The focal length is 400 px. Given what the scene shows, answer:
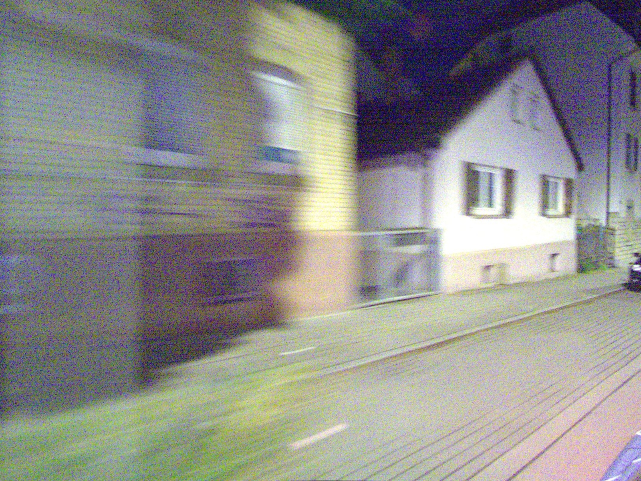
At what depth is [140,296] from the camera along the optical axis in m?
4.96

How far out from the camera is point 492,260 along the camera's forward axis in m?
10.5

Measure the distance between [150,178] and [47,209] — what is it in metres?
1.13

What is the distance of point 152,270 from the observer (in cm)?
503

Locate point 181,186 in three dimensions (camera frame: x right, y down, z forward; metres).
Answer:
(-1.84, -0.68, 5.29)

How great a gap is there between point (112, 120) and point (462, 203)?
773 cm

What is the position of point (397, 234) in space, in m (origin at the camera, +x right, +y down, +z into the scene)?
(1.59, -0.12, 8.19)

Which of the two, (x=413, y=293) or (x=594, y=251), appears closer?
(x=413, y=293)

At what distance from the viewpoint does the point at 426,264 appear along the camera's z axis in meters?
9.69

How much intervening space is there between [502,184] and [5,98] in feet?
35.2

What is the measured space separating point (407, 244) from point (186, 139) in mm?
4900

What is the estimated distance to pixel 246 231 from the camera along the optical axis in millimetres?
5882

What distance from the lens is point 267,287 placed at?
6.10 m

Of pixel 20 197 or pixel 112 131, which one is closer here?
pixel 20 197

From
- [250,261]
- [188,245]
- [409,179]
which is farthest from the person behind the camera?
[409,179]

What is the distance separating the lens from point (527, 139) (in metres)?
11.8

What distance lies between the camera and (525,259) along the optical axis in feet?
38.8

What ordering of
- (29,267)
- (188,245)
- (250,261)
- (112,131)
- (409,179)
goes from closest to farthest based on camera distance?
(29,267) < (112,131) < (188,245) < (250,261) < (409,179)

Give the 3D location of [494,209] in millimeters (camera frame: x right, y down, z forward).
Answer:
(4777, -815, 10790)

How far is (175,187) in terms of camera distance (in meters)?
5.25

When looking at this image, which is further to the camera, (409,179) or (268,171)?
(409,179)

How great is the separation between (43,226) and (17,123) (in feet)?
3.45

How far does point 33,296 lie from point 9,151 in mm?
1472
